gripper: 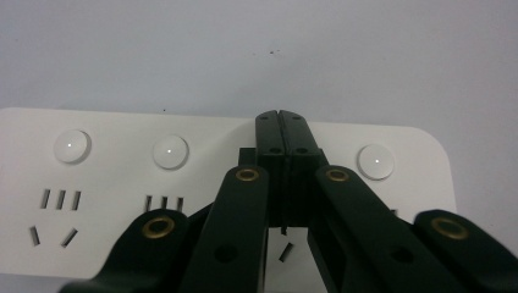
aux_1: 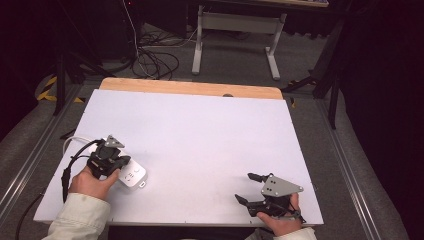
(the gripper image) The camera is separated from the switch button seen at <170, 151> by 0.11 m.
